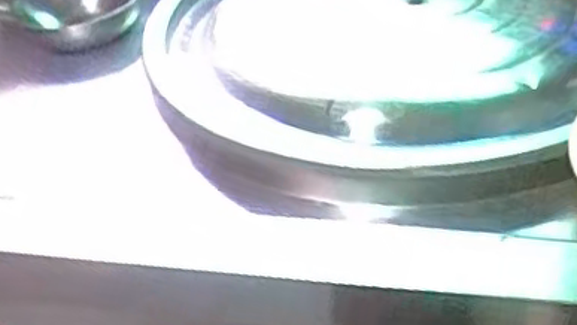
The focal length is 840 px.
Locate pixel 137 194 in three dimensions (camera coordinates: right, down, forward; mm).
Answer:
(-228, 50, 1328)

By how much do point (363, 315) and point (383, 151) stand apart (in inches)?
9.46

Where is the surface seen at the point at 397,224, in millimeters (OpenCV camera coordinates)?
(124, 70, 943)

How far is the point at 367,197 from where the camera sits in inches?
37.72

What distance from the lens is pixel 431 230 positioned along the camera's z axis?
2.947ft

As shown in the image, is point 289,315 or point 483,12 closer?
point 289,315

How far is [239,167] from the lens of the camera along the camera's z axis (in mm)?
1011

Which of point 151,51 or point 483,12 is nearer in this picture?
point 483,12

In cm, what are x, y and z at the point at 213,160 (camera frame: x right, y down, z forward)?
(-8.8, -0.2, 103.8)

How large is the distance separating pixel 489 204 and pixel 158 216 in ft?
1.84

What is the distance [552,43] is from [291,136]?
400 millimetres

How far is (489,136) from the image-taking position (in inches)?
40.19

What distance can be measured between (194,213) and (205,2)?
38.0cm

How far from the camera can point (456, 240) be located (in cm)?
89.1

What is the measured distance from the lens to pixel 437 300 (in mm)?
785

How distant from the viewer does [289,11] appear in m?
1.36

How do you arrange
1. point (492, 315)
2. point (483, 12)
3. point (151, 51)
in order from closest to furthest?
point (492, 315) → point (483, 12) → point (151, 51)

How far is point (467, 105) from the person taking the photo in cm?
103.5

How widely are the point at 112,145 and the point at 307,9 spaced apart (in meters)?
0.37

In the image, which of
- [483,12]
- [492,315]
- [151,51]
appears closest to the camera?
[492,315]

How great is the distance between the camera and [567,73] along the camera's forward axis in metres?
1.10

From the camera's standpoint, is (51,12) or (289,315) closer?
(289,315)

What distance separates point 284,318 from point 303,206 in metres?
0.17
